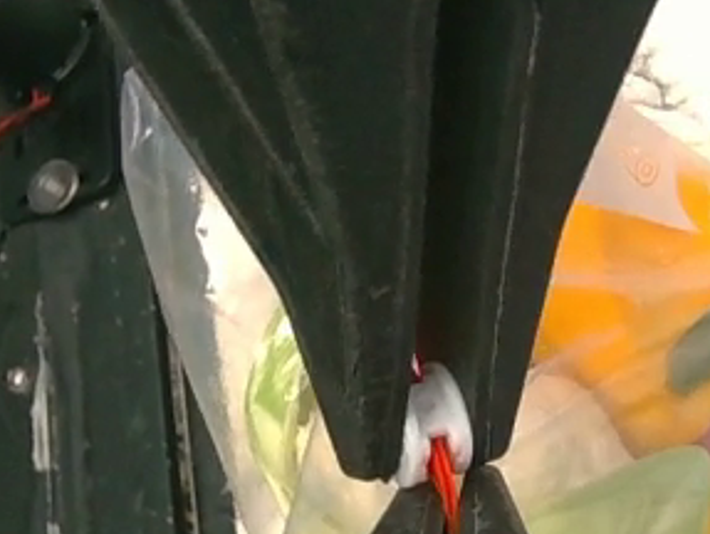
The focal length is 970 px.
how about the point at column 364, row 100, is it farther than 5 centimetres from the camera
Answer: Yes.
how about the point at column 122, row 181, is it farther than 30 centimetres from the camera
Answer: Yes.
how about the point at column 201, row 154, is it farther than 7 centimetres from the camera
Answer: Yes.
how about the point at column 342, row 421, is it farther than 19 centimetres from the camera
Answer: No.
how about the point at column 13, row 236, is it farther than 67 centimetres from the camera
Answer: No.
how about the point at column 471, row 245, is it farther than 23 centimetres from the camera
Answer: No.
